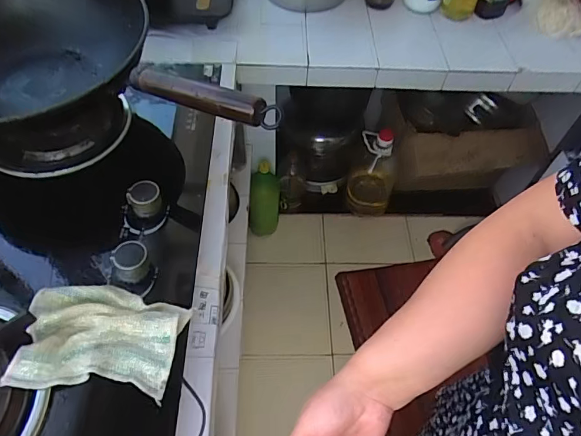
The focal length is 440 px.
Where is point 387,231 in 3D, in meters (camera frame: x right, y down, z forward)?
(0.344, 0.047, 1.542)

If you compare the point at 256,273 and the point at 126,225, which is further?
the point at 256,273

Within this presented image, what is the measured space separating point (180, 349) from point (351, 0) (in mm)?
905

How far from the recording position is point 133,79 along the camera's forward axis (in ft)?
1.67

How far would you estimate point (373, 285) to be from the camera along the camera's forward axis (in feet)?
4.62

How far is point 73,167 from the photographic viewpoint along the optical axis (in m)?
0.61

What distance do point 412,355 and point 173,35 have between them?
902 mm

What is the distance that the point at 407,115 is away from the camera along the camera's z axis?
1.31m

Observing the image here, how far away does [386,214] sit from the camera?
5.055ft

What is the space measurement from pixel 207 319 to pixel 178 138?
1.264 ft

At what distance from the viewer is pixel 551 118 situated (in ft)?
4.06

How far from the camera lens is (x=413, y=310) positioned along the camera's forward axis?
15.50 inches

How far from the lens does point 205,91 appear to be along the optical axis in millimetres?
480

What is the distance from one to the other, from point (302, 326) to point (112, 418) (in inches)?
36.78

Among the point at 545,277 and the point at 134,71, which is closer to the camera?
the point at 545,277

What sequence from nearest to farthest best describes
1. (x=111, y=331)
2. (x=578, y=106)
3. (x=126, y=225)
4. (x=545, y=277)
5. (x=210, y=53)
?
(x=545, y=277) → (x=111, y=331) → (x=126, y=225) → (x=210, y=53) → (x=578, y=106)

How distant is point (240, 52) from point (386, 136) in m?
0.50

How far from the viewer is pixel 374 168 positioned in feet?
4.50

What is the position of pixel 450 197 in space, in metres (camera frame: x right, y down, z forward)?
(0.580, -0.074, 1.575)

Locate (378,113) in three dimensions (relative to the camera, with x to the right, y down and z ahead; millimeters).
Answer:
(298, -356, 1473)

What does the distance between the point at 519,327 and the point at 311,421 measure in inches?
7.60

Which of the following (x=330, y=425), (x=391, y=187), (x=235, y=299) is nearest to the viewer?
(x=330, y=425)
